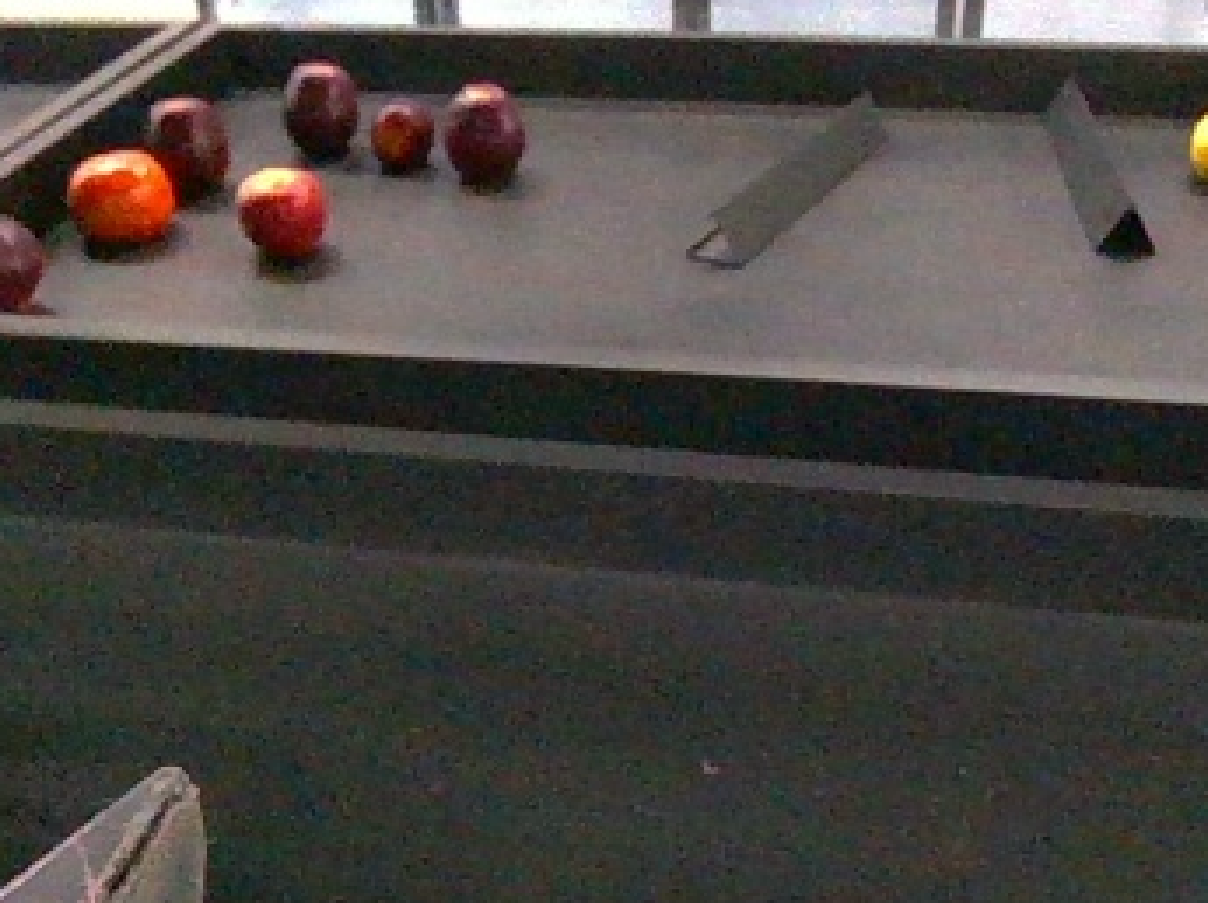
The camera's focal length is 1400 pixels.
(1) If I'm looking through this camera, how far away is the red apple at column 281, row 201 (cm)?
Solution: approx. 118.1 cm
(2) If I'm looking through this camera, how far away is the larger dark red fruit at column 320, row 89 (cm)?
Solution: approx. 135.6 cm
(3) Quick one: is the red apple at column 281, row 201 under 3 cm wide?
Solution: nope
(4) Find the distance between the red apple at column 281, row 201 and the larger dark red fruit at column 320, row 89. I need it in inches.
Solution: approx. 9.1 in
